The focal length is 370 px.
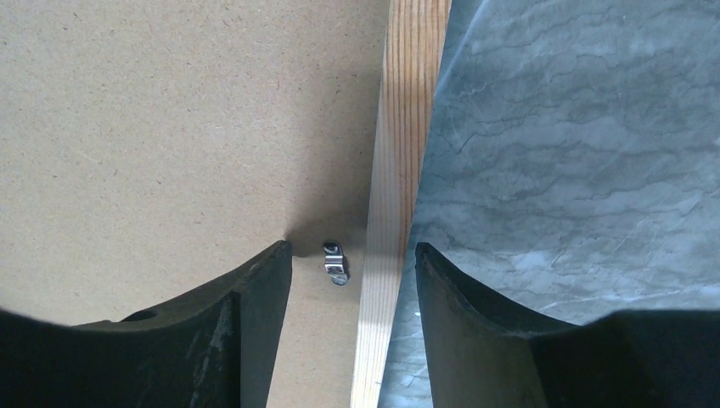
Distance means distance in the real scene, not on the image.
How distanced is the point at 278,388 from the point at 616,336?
0.728 feet

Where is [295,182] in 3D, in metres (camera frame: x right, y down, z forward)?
(-0.027, -0.008, 0.139)

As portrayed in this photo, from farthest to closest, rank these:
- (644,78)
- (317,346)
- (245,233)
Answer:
(317,346) → (245,233) → (644,78)

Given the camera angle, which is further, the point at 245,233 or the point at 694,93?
the point at 245,233

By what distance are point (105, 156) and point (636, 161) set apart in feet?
0.63

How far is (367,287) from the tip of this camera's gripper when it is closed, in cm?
2.0

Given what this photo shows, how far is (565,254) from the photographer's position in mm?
146

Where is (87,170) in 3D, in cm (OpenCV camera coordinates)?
(-11.3, -1.3, 14.7)

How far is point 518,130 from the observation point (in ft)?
0.40

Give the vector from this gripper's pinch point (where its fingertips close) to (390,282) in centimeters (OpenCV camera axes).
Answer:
(1.6, 1.5, 0.4)

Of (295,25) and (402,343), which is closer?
(295,25)

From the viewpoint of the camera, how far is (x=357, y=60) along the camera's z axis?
11.3 centimetres

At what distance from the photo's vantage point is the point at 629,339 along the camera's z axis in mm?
32

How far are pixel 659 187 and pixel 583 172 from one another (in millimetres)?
26

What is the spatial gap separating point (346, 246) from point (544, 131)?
8.5cm

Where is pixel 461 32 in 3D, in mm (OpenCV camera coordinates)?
(28, -50, 109)

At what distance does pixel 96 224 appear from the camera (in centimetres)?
16.3

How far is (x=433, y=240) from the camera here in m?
0.15

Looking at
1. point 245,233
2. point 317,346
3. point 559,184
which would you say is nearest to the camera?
point 559,184

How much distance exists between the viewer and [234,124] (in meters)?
0.13

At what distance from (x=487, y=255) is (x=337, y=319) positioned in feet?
0.25

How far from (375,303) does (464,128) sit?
84 millimetres

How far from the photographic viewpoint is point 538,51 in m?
0.11

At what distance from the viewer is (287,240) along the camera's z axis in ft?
0.50

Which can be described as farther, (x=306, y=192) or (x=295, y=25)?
(x=306, y=192)

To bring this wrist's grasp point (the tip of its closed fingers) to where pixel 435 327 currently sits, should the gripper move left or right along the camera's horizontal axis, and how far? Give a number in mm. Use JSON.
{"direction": "right", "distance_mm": 25}

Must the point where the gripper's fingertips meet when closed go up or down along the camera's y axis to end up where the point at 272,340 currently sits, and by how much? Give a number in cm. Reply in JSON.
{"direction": "down", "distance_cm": 2.5}
